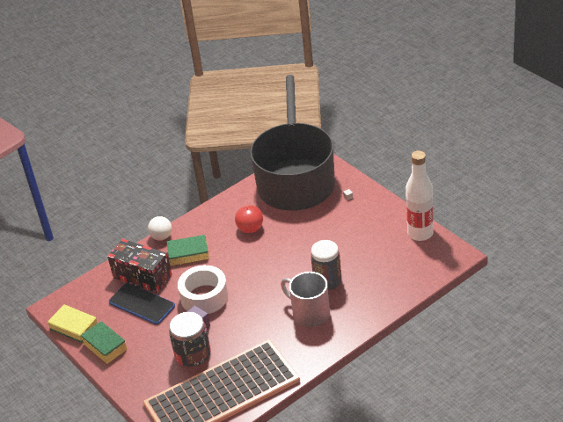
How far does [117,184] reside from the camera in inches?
171.63

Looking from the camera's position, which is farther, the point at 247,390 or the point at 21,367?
the point at 21,367

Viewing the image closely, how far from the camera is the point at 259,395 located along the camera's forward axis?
94.20 inches

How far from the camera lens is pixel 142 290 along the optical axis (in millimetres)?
2660

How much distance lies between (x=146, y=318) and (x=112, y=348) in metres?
0.12

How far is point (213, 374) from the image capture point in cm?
244.3

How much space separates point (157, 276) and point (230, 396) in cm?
37.9

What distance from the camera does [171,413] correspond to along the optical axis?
2375 mm

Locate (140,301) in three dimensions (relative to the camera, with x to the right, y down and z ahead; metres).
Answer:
(-0.318, 0.203, 2.636)

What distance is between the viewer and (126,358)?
252.2 cm

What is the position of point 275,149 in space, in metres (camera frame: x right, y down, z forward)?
(-0.014, -0.153, 2.931)

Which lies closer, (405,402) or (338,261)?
(338,261)

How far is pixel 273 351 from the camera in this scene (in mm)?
2474

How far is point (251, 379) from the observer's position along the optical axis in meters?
2.42

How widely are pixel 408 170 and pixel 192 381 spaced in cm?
199.8

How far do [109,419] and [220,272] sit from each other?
1.10m

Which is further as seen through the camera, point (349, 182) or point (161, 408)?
point (349, 182)
